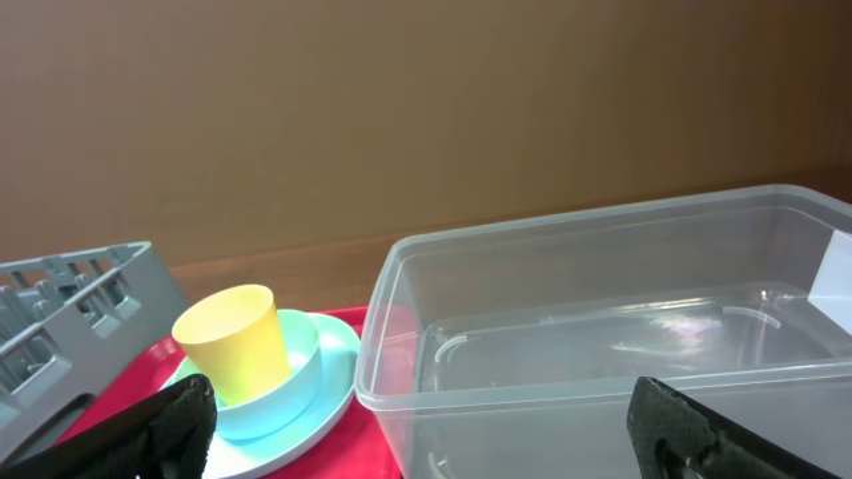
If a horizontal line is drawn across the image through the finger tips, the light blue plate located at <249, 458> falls below it.
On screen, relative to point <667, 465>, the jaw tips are higher.
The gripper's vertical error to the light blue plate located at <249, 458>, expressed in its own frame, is 0.20 m down.
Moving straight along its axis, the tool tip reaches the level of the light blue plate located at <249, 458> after 0.14 m.
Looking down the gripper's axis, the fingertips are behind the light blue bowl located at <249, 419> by 0.16 m.
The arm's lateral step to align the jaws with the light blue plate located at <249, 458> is 0.13 m to the left.
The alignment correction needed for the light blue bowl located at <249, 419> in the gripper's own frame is 0.13 m to the left and 0.18 m down.
